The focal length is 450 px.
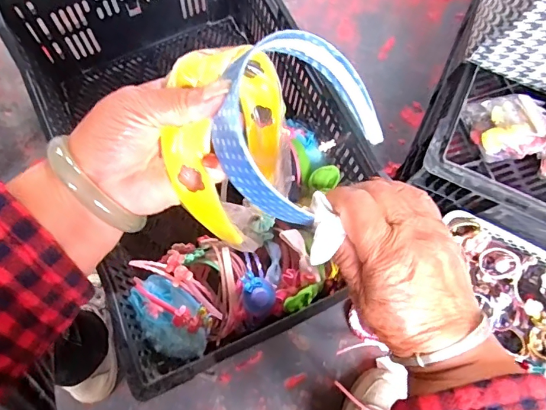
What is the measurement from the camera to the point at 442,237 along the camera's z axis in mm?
280

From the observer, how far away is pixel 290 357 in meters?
0.74

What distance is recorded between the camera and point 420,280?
262mm

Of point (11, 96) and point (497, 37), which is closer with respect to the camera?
point (497, 37)

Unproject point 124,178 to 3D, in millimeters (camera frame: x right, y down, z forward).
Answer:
(-89, -16, 263)

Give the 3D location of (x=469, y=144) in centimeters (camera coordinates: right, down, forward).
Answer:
(28.3, -8.8, 66.6)

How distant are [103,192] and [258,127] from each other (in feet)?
0.53

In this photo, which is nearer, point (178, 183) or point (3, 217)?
point (3, 217)

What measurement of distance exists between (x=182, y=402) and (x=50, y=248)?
0.55m

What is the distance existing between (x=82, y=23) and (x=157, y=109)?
594 mm

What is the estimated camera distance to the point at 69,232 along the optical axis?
0.26 meters

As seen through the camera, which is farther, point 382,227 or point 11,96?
point 11,96

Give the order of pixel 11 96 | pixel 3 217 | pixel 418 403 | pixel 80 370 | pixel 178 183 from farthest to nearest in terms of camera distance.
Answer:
pixel 11 96 → pixel 80 370 → pixel 178 183 → pixel 418 403 → pixel 3 217

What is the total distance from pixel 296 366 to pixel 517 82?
547 millimetres

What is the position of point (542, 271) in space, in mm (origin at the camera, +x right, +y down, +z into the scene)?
(410, 102, 711)

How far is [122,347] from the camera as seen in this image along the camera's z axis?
1.597 feet

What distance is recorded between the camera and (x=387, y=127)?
0.92 m

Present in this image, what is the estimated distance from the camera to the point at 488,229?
72.7 cm

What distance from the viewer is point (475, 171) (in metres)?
0.65

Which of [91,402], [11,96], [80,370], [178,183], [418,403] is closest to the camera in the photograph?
[418,403]

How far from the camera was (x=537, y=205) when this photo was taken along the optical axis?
2.109 feet

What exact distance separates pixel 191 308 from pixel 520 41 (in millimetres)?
554

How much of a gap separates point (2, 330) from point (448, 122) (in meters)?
0.62
